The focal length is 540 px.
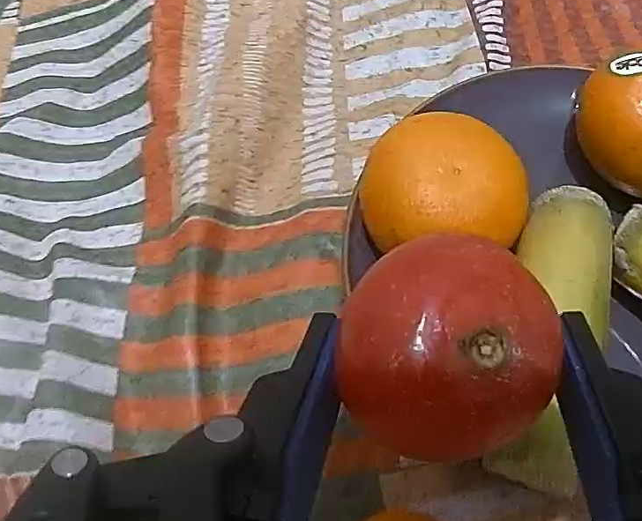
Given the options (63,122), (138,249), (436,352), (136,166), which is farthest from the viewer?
(63,122)

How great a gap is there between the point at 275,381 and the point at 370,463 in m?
0.102

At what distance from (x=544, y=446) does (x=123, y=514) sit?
11.3 cm

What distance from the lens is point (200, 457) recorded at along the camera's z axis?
78 millimetres

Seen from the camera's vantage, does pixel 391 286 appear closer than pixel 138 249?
Yes

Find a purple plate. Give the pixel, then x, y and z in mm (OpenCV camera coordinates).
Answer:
(521, 115), at (89, -65, 226)

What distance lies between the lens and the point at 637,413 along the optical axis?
75 mm

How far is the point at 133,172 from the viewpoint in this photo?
0.260m

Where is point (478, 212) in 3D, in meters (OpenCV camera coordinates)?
(0.053, -0.016, 0.177)

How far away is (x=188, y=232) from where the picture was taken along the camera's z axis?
22.1 centimetres

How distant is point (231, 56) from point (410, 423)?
0.742ft

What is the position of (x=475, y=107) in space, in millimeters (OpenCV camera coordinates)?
(69, -69, 230)

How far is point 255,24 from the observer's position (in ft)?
0.914

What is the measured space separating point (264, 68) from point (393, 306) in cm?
19.9

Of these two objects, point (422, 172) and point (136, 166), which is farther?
point (136, 166)

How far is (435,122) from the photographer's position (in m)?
0.187

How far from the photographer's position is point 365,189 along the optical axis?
19.2 centimetres

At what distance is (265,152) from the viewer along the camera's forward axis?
0.250m
